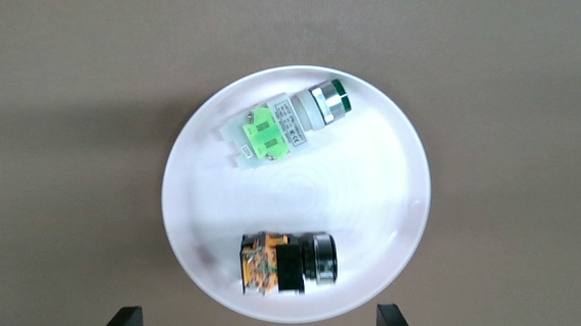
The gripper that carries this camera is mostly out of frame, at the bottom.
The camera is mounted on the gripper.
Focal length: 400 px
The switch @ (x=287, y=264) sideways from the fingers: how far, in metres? right by 0.013
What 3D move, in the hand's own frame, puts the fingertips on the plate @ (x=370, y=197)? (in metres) right by 0.075, up by 0.023 and forward by 0.132
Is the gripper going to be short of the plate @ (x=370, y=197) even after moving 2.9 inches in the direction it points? yes
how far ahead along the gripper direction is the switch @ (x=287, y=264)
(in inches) 4.1
